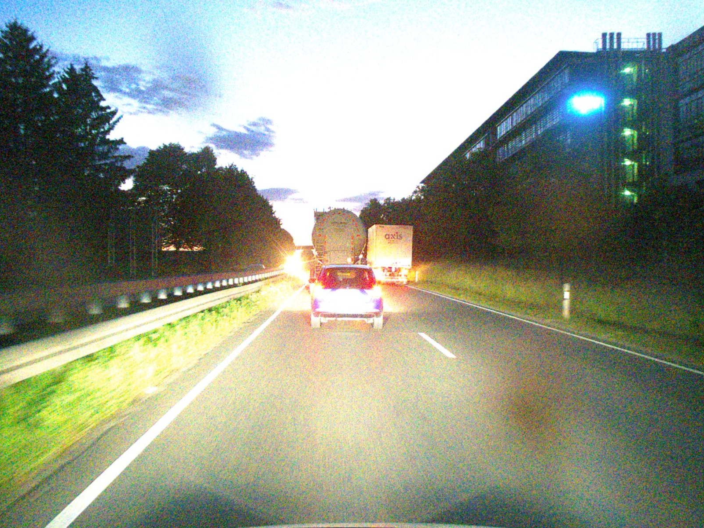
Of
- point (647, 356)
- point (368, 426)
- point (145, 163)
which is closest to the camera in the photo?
point (368, 426)

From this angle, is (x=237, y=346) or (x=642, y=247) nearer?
(x=237, y=346)

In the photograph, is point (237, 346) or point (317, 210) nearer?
point (237, 346)

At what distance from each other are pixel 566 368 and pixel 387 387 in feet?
10.9

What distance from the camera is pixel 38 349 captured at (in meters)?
6.40

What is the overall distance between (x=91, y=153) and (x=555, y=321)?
58.1 metres

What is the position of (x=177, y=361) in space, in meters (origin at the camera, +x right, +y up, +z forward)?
(-2.40, -1.28, 9.72)

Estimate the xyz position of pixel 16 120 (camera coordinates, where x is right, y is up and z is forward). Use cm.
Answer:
(-2587, 1053, 5449)

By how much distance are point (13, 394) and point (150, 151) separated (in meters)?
73.2

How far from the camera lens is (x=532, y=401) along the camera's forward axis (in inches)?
316

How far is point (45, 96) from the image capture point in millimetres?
53628

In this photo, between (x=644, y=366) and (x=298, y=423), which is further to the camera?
(x=644, y=366)

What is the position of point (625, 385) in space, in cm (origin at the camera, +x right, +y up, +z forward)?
(352, -149, 922)

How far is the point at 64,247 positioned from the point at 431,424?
196 feet

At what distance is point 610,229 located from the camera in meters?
43.3

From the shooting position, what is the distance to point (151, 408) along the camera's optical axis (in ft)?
23.9

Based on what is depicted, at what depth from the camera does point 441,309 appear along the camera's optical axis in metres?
23.8

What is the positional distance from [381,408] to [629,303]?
1472 cm

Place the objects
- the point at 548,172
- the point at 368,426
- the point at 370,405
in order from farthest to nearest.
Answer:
the point at 548,172, the point at 370,405, the point at 368,426

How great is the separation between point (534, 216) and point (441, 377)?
43292 mm

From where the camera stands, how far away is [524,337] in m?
15.1

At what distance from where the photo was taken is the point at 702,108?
54.6m

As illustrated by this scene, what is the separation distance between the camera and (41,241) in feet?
185
